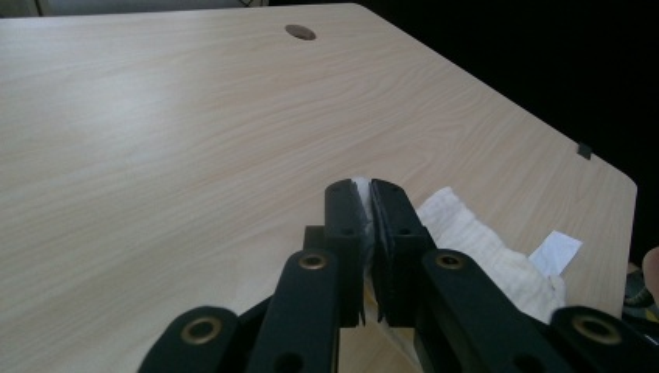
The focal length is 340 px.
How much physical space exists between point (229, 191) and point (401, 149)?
0.664 feet

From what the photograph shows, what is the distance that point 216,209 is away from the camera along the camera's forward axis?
253 millimetres

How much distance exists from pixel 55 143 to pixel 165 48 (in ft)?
0.585

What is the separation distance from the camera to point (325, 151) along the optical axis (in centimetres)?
33.7

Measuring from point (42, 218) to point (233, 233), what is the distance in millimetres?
117

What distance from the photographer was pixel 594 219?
1.328 feet

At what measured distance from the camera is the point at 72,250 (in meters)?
0.201

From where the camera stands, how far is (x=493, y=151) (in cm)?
44.2

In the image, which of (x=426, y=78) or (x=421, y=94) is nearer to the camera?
(x=421, y=94)

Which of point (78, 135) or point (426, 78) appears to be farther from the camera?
point (426, 78)

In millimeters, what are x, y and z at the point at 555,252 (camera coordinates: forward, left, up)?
(338, -231, -68)

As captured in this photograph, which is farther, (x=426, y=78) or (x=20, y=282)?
(x=426, y=78)

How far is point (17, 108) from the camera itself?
26.0cm

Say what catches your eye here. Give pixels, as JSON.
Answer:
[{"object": "cloth", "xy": [482, 240]}]

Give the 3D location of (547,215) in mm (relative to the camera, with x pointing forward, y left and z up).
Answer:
(381, -251, -34)

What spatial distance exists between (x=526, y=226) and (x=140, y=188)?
365 mm

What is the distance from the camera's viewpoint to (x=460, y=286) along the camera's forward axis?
6.1 centimetres

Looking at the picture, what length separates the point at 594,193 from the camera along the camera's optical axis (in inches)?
17.71
